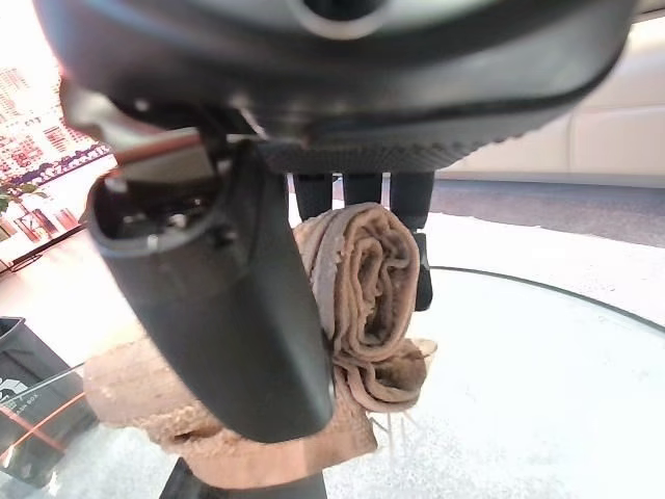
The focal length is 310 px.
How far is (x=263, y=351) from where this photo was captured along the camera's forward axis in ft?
0.245

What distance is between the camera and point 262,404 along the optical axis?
8.3 centimetres

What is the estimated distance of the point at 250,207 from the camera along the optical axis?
62mm

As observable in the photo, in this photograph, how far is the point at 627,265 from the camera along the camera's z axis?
553 mm

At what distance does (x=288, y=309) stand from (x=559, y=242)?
76.9 cm

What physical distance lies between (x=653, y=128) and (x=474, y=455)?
685 mm

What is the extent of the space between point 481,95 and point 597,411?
521 mm

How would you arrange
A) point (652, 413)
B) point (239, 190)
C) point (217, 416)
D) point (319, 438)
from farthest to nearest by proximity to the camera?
point (652, 413) → point (319, 438) → point (217, 416) → point (239, 190)

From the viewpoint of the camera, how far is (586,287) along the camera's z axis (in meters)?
0.552

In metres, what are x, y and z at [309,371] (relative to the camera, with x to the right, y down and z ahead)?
(-0.006, 0.031, 0.086)

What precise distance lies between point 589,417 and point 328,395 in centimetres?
47.8

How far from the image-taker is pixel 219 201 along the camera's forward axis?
58mm

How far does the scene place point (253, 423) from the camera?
0.284 feet

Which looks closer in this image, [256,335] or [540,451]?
[256,335]

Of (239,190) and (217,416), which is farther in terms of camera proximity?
(217,416)

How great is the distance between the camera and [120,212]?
2.37 inches

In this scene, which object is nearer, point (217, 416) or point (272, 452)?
point (217, 416)

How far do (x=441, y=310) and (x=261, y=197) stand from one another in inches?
24.90

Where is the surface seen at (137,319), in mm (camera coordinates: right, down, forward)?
(-41, 13, 67)

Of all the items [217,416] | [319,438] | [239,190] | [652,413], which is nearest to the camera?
[239,190]

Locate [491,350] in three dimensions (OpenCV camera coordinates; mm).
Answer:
(270, 153, 526)

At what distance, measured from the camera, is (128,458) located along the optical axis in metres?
0.687

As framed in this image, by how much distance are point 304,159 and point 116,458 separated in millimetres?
922
